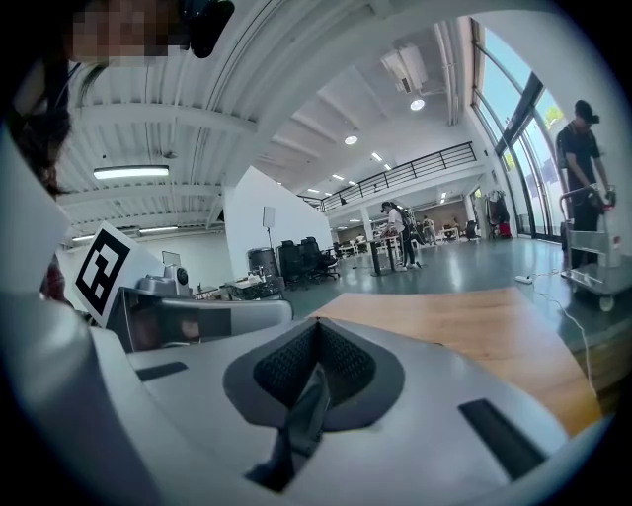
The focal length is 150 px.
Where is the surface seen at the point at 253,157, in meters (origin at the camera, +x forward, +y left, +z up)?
(1.987, 1.018, 1.377)

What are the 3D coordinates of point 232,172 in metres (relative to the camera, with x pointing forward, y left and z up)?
(2.268, 1.541, 1.323)

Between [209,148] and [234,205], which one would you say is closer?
[209,148]

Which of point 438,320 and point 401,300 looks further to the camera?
point 401,300

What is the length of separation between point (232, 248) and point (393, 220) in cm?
324.2

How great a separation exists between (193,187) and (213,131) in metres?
1.638

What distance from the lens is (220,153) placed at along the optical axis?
1947mm

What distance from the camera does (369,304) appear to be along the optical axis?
0.764 metres

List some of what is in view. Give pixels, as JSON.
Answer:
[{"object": "dark strip", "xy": [301, 416]}]

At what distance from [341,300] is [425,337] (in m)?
0.575

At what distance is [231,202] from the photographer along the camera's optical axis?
109.01 inches

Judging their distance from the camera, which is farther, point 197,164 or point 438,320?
point 197,164

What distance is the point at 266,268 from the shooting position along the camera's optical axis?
10.182ft

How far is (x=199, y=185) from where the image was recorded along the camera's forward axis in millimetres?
2576

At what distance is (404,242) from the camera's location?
112.20 inches

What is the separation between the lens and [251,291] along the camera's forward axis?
4.860ft

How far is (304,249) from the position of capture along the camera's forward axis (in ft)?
12.897

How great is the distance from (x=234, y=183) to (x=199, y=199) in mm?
1493
